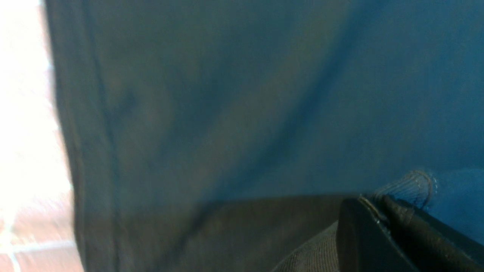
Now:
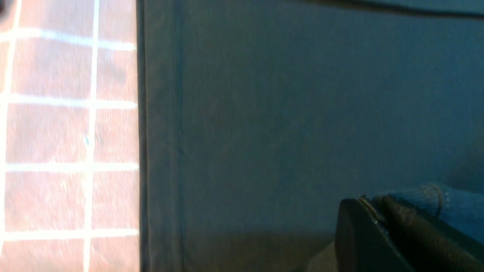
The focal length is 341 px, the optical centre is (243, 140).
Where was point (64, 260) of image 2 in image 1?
out of view
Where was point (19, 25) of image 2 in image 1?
out of view
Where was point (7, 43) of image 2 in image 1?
out of view
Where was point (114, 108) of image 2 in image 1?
out of view
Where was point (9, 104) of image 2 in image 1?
out of view
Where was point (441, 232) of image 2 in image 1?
on the gripper
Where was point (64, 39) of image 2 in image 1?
out of view
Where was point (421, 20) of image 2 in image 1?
out of view
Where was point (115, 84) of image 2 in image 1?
out of view
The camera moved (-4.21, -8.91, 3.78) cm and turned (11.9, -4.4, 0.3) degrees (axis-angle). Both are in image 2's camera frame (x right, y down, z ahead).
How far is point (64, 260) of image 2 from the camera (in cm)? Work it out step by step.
In image 1: out of view, so can't triangulate
Depth ≈ 20.0 cm
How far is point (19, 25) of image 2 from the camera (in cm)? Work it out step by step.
In image 1: out of view, so can't triangulate
Depth ≈ 21.7 cm
